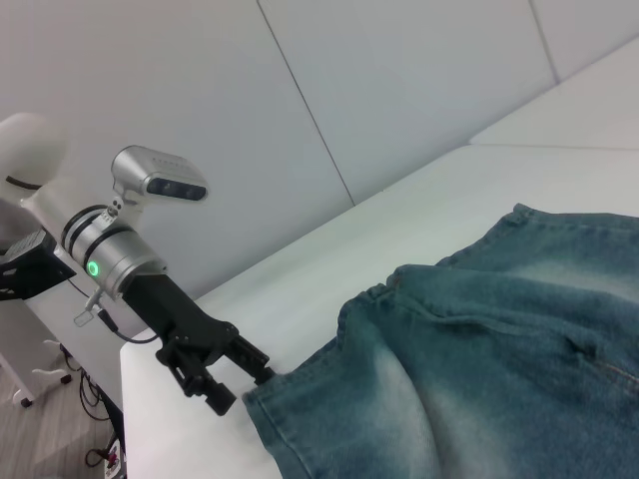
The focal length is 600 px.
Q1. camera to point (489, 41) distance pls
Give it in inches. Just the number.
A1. 36.8

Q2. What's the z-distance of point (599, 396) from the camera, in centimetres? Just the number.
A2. 35.0

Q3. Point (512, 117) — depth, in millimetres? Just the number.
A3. 950

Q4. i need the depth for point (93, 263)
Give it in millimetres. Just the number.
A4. 551

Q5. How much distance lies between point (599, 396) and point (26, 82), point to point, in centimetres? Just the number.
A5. 72.5

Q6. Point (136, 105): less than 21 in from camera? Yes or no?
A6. No

